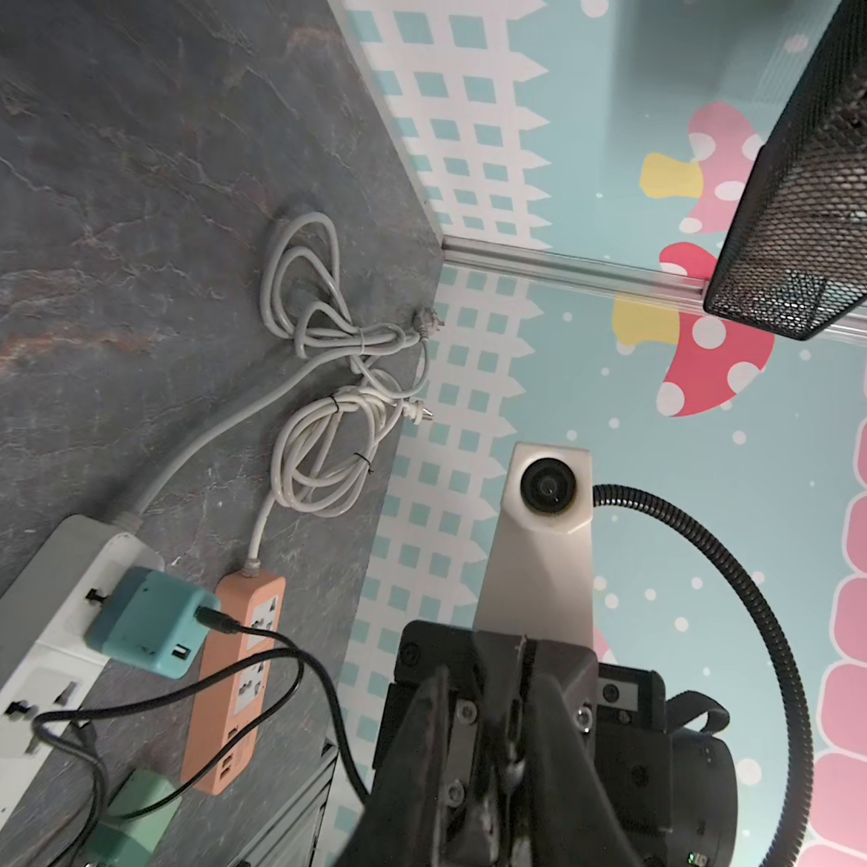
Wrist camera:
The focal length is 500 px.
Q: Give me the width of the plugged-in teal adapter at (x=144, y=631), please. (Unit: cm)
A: 5.2 centimeters
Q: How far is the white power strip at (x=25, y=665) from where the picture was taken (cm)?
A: 22.0 centimeters
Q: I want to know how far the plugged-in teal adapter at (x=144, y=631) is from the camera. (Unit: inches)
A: 9.6 inches
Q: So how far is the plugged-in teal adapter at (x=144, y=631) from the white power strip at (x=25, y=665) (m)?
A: 0.044 meters
